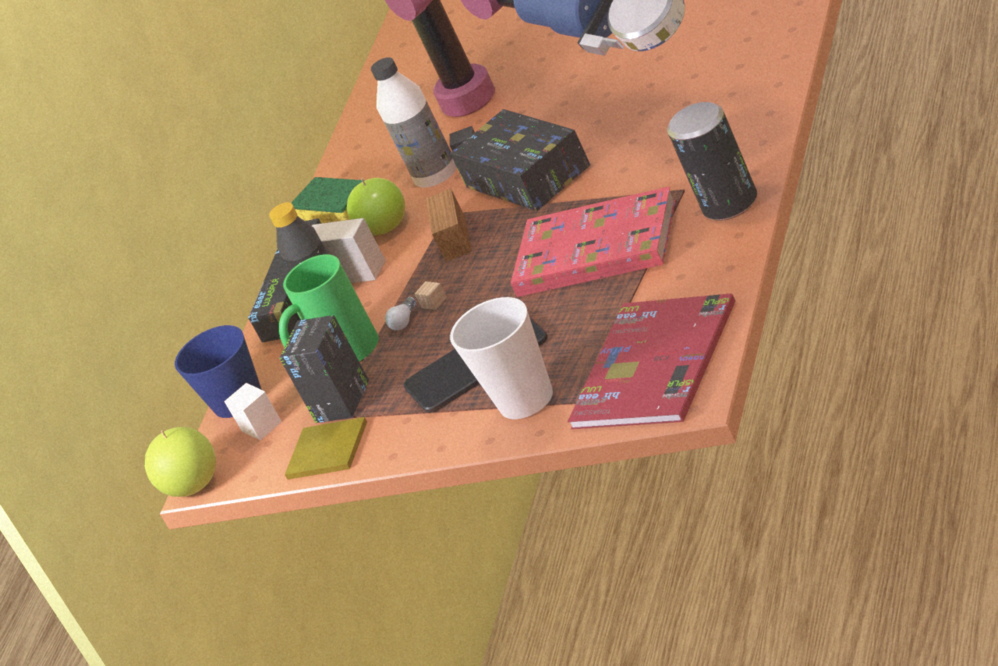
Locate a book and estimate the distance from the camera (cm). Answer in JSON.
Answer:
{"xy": [593, 242], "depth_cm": 317.4}

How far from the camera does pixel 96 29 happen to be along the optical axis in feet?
11.542

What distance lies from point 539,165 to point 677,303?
0.340 m

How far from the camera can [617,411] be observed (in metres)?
2.927

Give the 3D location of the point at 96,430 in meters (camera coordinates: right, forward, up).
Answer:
(-0.482, 3.371, -0.117)

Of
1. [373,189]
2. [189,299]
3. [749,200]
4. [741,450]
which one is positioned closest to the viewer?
[749,200]

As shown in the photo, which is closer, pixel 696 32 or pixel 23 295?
pixel 23 295

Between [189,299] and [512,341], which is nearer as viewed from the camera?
[512,341]

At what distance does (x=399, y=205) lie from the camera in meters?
3.385

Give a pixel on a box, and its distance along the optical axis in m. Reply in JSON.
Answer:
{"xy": [324, 369], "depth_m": 3.085}

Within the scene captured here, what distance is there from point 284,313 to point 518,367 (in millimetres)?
342

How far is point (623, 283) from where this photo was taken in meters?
3.124

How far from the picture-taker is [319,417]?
313.7 centimetres

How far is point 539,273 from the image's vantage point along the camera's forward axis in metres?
3.168

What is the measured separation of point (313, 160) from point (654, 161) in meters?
0.823

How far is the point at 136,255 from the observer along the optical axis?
11.547 ft

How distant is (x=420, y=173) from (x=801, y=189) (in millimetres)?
1570

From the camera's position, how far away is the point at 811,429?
171.66 inches

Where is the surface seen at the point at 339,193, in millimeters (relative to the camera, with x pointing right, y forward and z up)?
(-196, 3462, 172)
